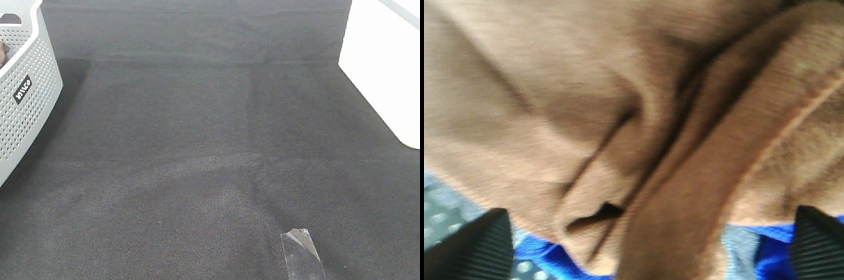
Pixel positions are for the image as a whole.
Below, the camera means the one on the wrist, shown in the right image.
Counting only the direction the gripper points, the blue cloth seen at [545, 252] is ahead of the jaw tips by 6.3 centimetres.
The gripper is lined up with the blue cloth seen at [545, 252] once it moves 5.8 centimetres to the left and 5.7 centimetres down.
